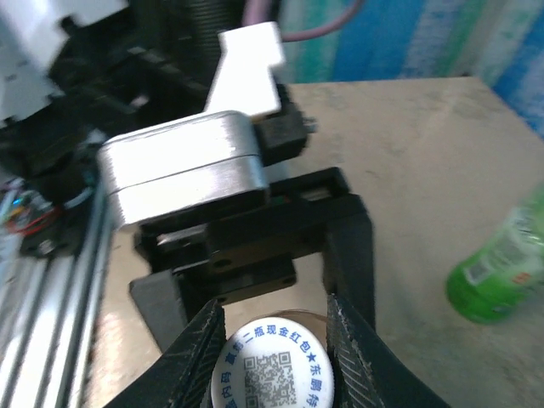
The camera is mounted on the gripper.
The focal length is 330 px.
The distance from the camera to the white cap at (259, 352) is 6.4 cm.
The off-center distance of the white cap at (259, 352) from the gripper centerline is 0.4 cm left.
The gap from the gripper tips to the green bottle is around 31.8 cm.
